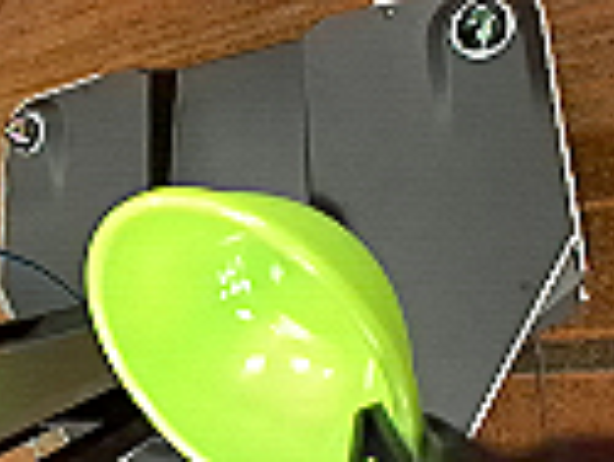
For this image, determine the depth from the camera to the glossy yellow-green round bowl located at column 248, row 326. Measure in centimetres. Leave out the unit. 17.1
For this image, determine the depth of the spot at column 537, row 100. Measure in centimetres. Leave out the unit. 37.7
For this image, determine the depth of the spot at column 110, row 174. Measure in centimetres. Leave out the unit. 53.8
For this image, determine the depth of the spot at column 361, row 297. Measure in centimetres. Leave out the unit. 11.4
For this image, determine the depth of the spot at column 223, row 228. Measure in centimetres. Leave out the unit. 14.8
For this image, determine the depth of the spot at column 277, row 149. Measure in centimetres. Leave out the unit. 49.8
